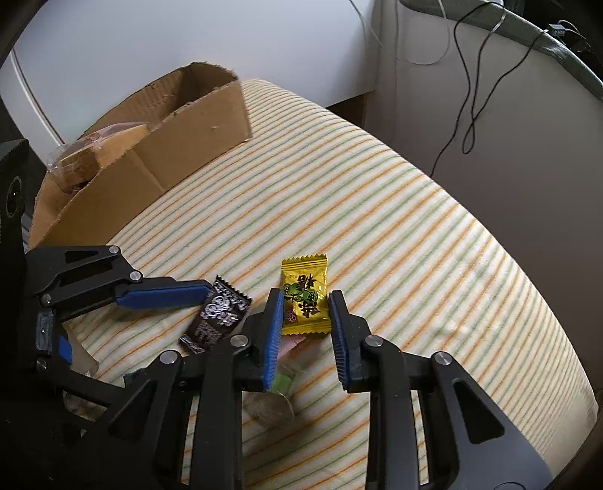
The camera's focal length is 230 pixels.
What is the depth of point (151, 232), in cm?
15.4
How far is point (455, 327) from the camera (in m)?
0.104
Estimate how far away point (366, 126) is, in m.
0.567
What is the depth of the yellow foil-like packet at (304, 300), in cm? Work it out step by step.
True size ~ 4.0 cm
Edges: (303, 256), (306, 333)
Apparent size = sqrt((306 - 303)**2 + (333 - 256)**2) = 77 px
Depth = focal length * true size / apparent size = 230 * 4.0 / 77 = 11.9 cm
